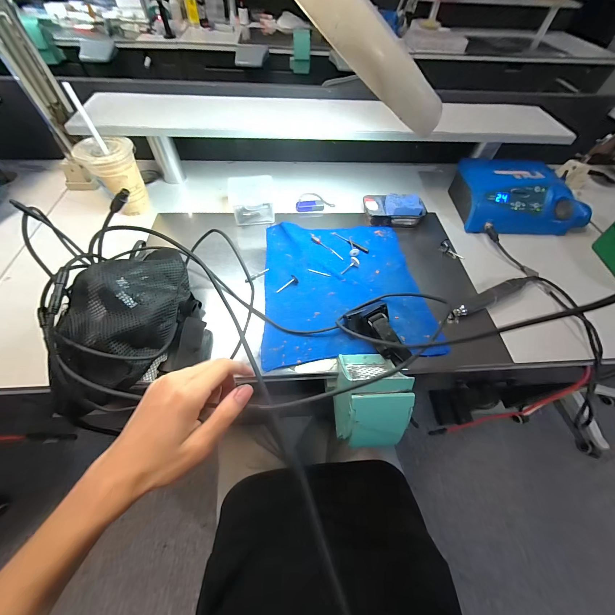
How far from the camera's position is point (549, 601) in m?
0.854

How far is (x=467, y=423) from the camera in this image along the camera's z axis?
1.121 metres

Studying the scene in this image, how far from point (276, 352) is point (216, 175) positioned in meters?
0.535

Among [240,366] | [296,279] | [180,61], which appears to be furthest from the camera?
[180,61]

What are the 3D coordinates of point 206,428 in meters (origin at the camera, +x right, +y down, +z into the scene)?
(-0.090, 0.109, 0.234)

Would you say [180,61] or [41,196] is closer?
[41,196]

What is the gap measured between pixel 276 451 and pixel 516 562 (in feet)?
3.477

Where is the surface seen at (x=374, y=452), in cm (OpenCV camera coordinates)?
(13.8, 30.1, 54.2)

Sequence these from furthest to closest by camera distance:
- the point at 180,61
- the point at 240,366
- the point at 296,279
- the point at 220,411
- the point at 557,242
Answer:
the point at 180,61 → the point at 557,242 → the point at 296,279 → the point at 240,366 → the point at 220,411

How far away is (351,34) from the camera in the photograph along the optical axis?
0.645 ft

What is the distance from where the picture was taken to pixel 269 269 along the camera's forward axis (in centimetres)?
47.2

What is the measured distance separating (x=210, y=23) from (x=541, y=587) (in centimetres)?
282.0

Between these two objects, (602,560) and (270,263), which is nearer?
(270,263)

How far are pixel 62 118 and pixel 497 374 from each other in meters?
0.987

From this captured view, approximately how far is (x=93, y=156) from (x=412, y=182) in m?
0.674

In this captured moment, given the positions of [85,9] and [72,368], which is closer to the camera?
[72,368]

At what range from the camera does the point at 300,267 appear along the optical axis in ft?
1.557

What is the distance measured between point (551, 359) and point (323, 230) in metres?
0.420

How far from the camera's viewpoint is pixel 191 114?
1.830ft

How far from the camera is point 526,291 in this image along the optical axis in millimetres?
489

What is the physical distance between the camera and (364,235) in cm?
53.9

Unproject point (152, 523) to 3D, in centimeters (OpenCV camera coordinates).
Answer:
(-52.9, 73.9, 89.2)

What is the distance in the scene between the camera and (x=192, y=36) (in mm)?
1353
